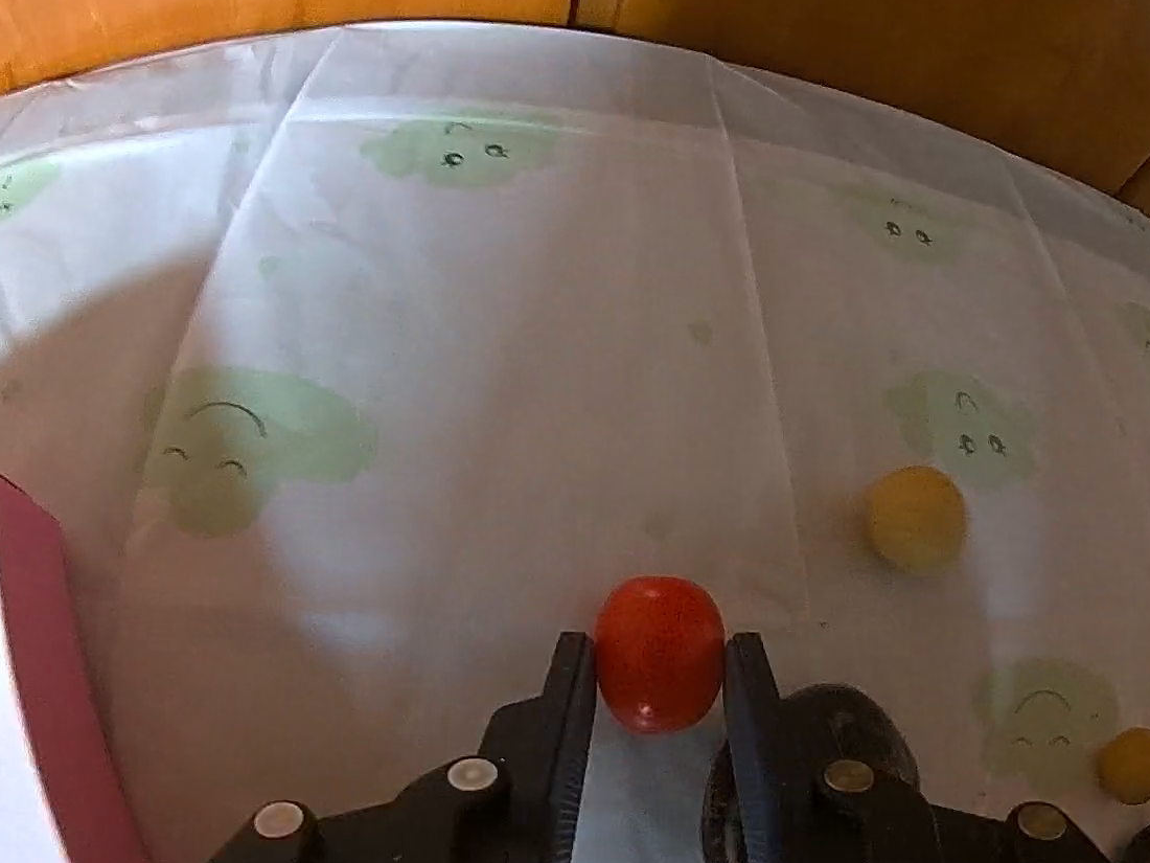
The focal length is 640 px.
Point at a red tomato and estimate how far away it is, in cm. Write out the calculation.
Location: (658, 638)
Opposite edges: (659, 576), (659, 732)
Span in pixels = 732 - 576 = 156 px
Actual span ~ 3.0 cm
Distance from the camera = focal length * actual span / span in pixels = 640 * 3.0 / 156 = 12.3 cm
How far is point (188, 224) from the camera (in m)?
0.148
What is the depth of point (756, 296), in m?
0.188
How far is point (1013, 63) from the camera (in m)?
0.256
